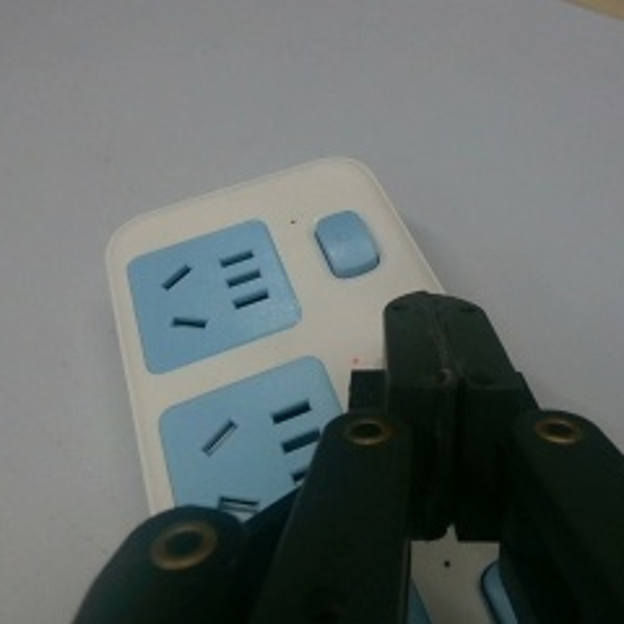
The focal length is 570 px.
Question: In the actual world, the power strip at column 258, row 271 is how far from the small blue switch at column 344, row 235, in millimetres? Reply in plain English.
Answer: The power strip at column 258, row 271 and the small blue switch at column 344, row 235 sit about 21 millimetres from each other.

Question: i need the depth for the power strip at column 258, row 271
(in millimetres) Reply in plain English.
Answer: The power strip at column 258, row 271 appears at a camera distance of 130 millimetres.

